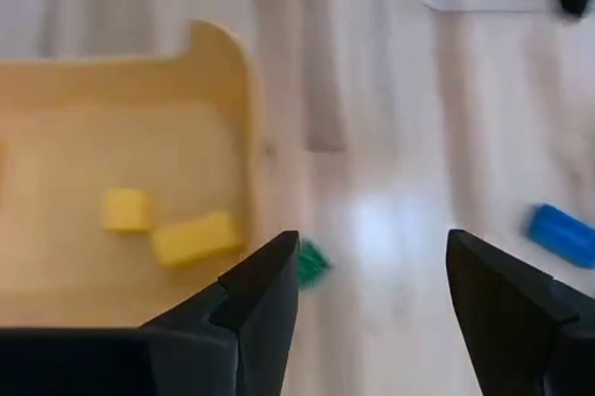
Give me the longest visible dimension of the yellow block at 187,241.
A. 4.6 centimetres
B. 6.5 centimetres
B
